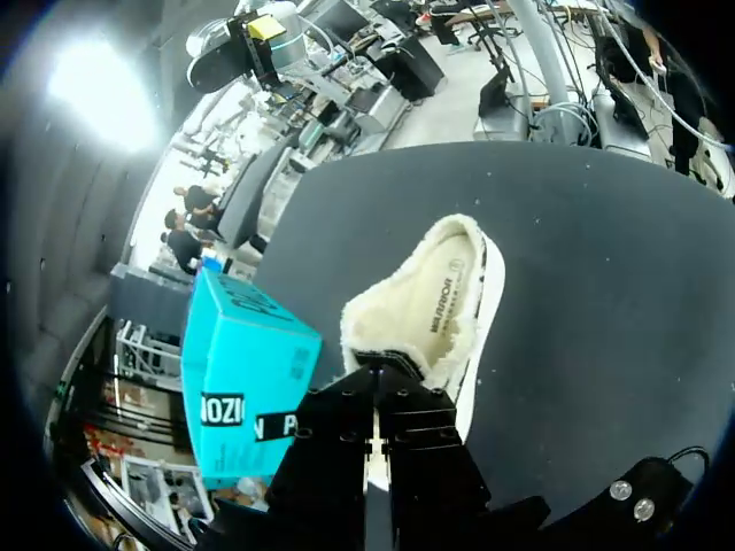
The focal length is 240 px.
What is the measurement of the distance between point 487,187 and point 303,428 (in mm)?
283

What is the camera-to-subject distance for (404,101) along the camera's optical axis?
1.69 m

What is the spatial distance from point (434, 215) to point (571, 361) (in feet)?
0.73

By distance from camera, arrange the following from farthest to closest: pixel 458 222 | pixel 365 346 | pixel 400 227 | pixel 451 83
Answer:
pixel 451 83 → pixel 400 227 → pixel 458 222 → pixel 365 346

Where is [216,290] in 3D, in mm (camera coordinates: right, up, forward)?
(-249, -14, 324)

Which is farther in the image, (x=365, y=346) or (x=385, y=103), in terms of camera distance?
(x=385, y=103)

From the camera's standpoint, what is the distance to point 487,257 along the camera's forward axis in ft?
0.59

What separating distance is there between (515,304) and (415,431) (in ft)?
0.56

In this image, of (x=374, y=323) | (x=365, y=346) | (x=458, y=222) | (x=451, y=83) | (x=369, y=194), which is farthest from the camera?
(x=451, y=83)

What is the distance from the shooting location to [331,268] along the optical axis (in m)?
0.39

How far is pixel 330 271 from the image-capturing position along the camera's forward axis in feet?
1.27

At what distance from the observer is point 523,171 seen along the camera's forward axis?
21.7 cm

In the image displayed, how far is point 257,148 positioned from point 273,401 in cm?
416.5

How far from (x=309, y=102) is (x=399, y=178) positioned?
364.7 centimetres

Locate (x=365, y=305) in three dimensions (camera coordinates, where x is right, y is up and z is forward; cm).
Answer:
(-0.6, -1.7, 17.2)

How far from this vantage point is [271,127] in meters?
2.96

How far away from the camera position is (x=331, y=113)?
1.92m

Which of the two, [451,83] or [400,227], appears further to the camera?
[451,83]

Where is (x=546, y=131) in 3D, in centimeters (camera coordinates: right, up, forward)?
(67.6, 59.5, 63.5)

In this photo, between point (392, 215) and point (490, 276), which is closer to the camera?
point (490, 276)

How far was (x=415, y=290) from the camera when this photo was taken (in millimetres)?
202

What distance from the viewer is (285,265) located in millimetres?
509

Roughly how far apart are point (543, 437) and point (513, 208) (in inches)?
8.77
